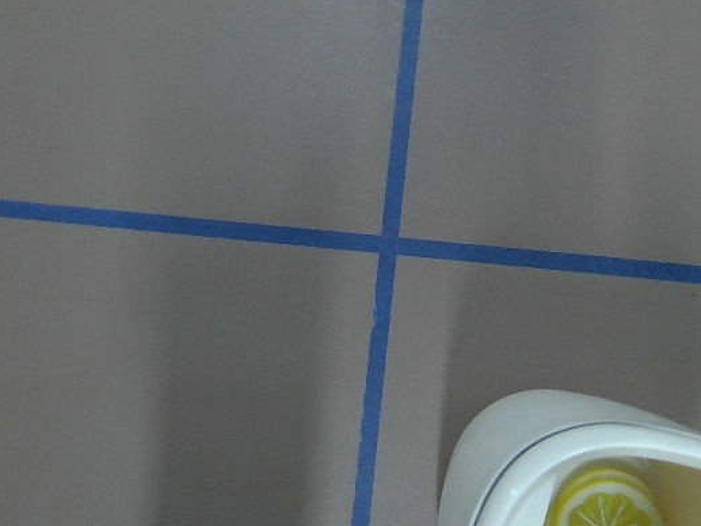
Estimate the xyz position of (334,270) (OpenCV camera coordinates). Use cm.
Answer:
(-0.9, 0.4, 35.4)

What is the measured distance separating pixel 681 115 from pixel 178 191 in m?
0.29

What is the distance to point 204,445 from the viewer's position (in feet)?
1.16

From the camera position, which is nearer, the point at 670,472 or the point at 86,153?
the point at 670,472

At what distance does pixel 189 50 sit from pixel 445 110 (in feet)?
0.49

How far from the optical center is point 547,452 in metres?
0.21

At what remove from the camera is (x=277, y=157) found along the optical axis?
0.36m

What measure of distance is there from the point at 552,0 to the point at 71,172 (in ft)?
0.95

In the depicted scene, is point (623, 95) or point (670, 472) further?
point (623, 95)

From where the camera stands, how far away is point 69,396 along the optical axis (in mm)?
361

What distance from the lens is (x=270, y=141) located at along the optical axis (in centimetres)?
36.0

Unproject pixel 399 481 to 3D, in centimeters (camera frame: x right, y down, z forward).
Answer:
(2.7, 12.2, 34.6)

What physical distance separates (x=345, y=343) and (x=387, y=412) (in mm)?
45

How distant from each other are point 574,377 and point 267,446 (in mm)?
176

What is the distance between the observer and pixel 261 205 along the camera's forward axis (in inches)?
14.13

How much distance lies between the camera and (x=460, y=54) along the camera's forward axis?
356 mm

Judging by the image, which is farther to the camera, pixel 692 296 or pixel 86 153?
pixel 86 153

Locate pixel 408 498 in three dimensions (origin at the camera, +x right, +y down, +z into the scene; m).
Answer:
(0.032, 0.131, 0.345)

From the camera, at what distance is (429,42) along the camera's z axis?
1.173 feet

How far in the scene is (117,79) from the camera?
1.208 ft

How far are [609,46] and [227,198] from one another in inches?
9.17
